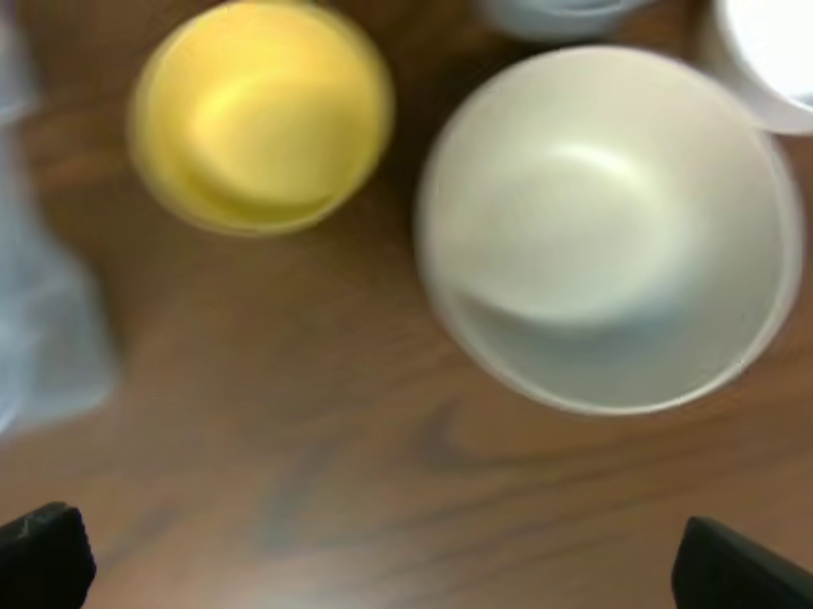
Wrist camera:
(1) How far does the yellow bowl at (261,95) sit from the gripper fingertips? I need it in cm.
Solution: Roughly 30.6 cm.
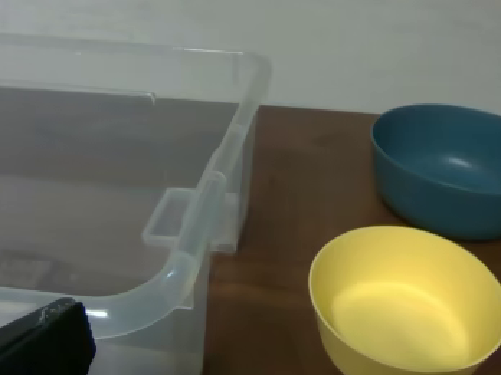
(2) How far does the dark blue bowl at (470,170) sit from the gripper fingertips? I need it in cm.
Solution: Roughly 43.0 cm.
